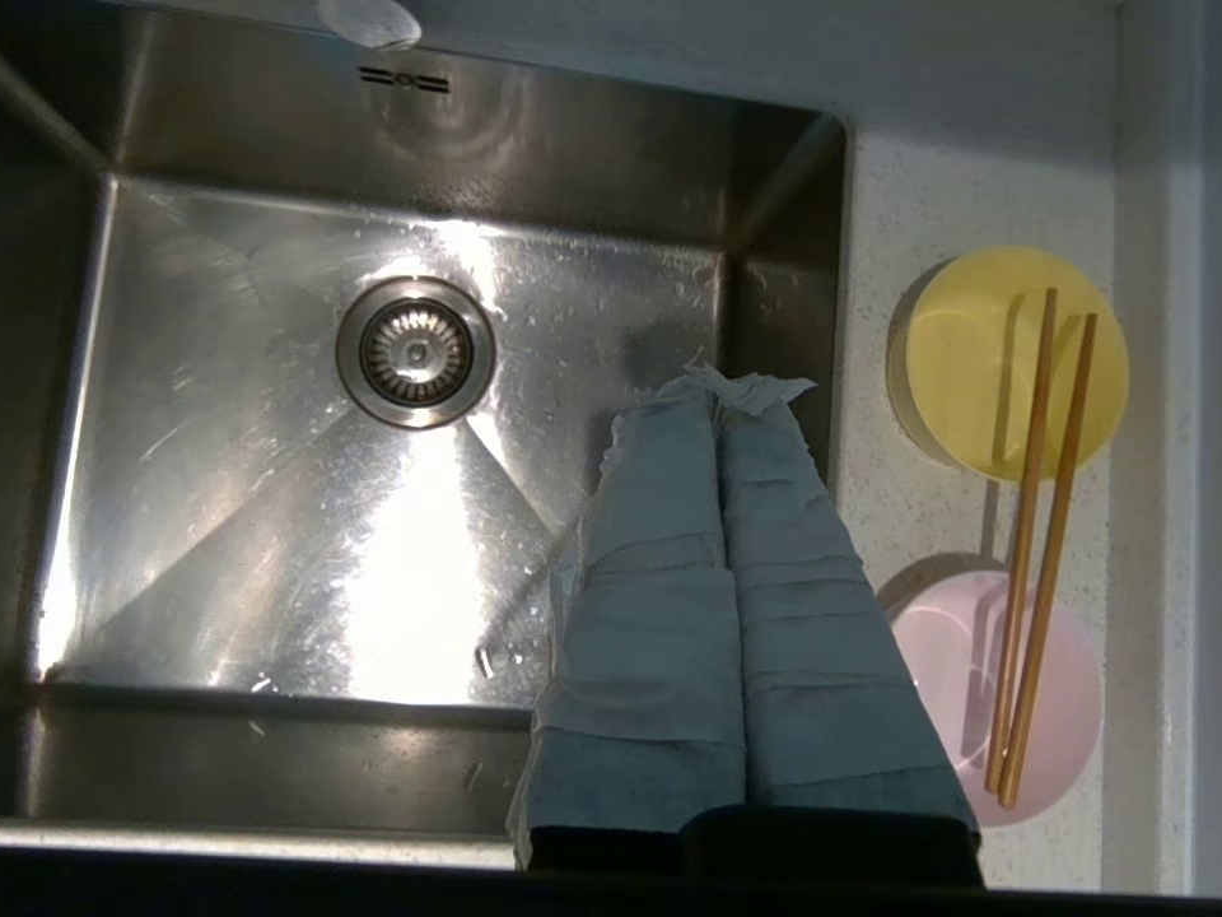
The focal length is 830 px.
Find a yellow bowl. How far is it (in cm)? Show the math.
Location: (961, 358)
Opposite edges: (898, 325), (1126, 399)
Size in pixels = sqrt((1126 - 898)^2 + (399 - 325)^2) = 240 px
Actual size ≈ 11.8 cm
Depth = focal length * actual size / size in pixels = 830 * 11.8 / 240 = 40.8 cm
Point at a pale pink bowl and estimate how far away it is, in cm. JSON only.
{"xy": [950, 622], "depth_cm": 42.3}
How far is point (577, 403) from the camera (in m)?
0.641
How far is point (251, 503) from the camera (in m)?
0.608
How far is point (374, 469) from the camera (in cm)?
62.1
